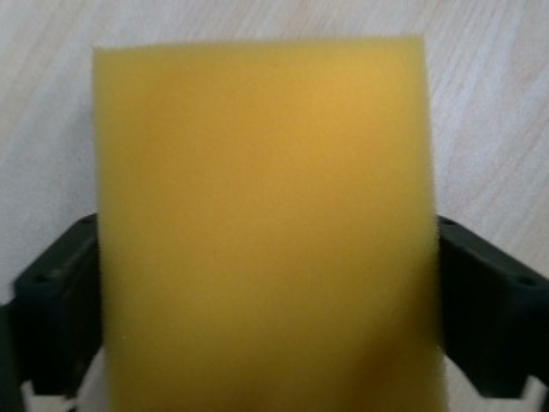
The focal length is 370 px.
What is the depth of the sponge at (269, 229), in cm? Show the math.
True size ≈ 6.9 cm
Edges: (100, 236), (436, 223)
Apparent size = √((436 − 100)² + (236 − 223)²) = 336 px
Distance from the camera = focal length × true size / apparent size = 370 × 6.9 / 336 = 7.6 cm
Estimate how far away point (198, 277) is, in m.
0.071
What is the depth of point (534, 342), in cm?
6.5
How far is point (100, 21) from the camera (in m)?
0.106
